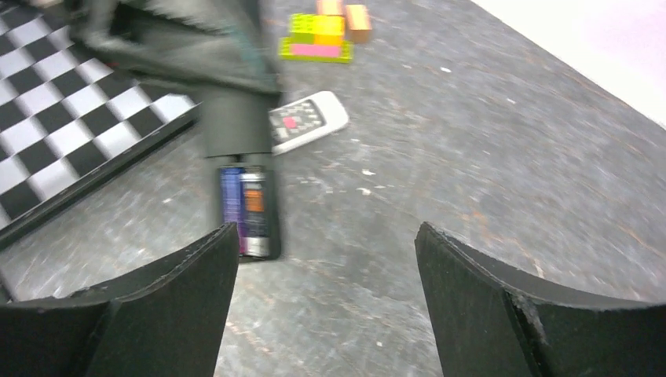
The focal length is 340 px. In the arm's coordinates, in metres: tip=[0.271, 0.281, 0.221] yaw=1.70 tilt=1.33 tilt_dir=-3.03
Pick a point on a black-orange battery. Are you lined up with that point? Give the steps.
Black-orange battery: pixel (253, 178)
Spot straight below the gripper: (315, 295)
Offset right in the image ≈ -0.037 m
Offset up in the image ≈ 0.028 m
Image right, in the arm's axes = (cos(yaw), sin(yaw)) = (cos(1.70), sin(1.70)) = (-0.129, 0.992)
Image up, in the arm's axes = (-sin(yaw), cos(yaw)) = (-0.992, -0.129)
Move = offset right * image right + offset up * image up = -0.037 * (-0.129, 0.992) + 0.028 * (-0.992, -0.129) = (-0.023, -0.040) m
Target = tip + move = (0.271, 0.281) + (-0.023, -0.040) = (0.248, 0.241) m
Distance to move = sqrt((-0.023)^2 + (-0.040)^2) = 0.046 m
Lined up (within 0.02 m)? 0.046 >= 0.02, so no
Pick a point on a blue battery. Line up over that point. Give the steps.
Blue battery: pixel (229, 173)
Spot straight below the gripper: (315, 295)
Offset right in the image ≈ -0.049 m
Offset up in the image ≈ 0.030 m
Image right, in the arm's axes = (cos(yaw), sin(yaw)) = (cos(1.70), sin(1.70)) = (-0.129, 0.992)
Image up, in the arm's axes = (-sin(yaw), cos(yaw)) = (-0.992, -0.129)
Move = offset right * image right + offset up * image up = -0.049 * (-0.129, 0.992) + 0.030 * (-0.992, -0.129) = (-0.023, -0.052) m
Target = tip + move = (0.271, 0.281) + (-0.023, -0.052) = (0.248, 0.229) m
Distance to move = sqrt((-0.023)^2 + (-0.052)^2) = 0.057 m
Lined up before the move (within 0.02 m)? 0.057 >= 0.02, so no
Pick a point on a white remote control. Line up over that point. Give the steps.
White remote control: pixel (312, 117)
Spot straight below the gripper: (315, 295)
Offset right in the image ≈ -0.009 m
Offset up in the image ≈ 0.204 m
Image right, in the arm's axes = (cos(yaw), sin(yaw)) = (cos(1.70), sin(1.70)) = (-0.129, 0.992)
Image up, in the arm's axes = (-sin(yaw), cos(yaw)) = (-0.992, -0.129)
Move = offset right * image right + offset up * image up = -0.009 * (-0.129, 0.992) + 0.204 * (-0.992, -0.129) = (-0.201, -0.035) m
Target = tip + move = (0.271, 0.281) + (-0.201, -0.035) = (0.070, 0.246) m
Distance to move = sqrt((-0.201)^2 + (-0.035)^2) = 0.204 m
Lined up before the move (within 0.02 m)? 0.204 >= 0.02, so no
